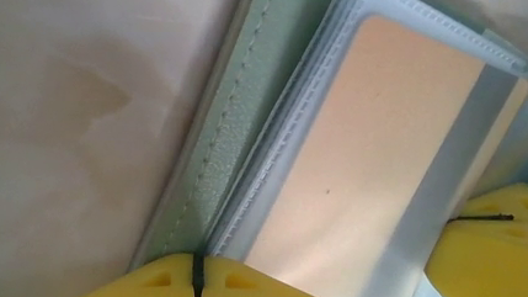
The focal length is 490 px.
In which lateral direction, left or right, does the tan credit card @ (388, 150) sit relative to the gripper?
Right

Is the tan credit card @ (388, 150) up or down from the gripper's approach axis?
Up

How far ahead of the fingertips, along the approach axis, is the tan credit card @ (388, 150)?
Approx. 13 mm

